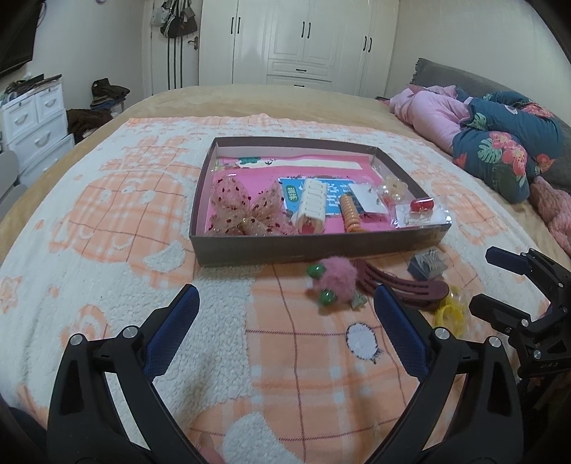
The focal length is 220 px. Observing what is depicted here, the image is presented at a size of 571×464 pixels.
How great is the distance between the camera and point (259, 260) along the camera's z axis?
0.638 feet

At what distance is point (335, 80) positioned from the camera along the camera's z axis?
221.1 cm

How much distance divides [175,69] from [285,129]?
2957 mm

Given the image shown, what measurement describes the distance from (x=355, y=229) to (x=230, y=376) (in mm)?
182

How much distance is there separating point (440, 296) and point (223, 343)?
0.635 ft

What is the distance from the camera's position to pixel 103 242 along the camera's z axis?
0.605 feet

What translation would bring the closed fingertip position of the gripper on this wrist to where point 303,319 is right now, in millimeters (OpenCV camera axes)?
(14, 36, 28)

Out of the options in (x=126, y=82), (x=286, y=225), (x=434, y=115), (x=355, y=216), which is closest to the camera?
(x=286, y=225)

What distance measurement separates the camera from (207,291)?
0.553ft

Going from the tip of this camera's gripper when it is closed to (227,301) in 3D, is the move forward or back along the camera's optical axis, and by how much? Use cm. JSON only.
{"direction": "forward", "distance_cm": 3.4}

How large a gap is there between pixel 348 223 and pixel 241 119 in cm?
44.3

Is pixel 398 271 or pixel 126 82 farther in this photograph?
pixel 126 82

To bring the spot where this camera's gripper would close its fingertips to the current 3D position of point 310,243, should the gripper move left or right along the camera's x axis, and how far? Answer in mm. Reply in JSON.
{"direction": "right", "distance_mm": 22}

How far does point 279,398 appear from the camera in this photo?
0.366ft

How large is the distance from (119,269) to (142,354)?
0.508 feet

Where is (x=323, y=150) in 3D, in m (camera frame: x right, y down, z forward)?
(0.068, -0.137, 0.370)

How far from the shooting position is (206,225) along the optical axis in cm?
21.9

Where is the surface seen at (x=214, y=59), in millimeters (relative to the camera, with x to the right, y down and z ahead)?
(-793, -1877, 1843)

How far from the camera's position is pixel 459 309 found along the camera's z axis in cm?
15.4

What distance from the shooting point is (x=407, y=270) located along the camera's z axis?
21.1cm

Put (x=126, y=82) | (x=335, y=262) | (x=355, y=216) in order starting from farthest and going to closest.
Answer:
1. (x=126, y=82)
2. (x=355, y=216)
3. (x=335, y=262)

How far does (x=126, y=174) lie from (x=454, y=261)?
50.7 centimetres

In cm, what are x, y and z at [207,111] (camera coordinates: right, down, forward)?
(-25.0, -37.3, 60.5)

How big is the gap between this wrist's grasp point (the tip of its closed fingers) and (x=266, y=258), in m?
0.07

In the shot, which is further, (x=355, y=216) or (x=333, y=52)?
(x=333, y=52)

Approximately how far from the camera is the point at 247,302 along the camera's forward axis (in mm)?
165

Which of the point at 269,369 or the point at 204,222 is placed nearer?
the point at 269,369
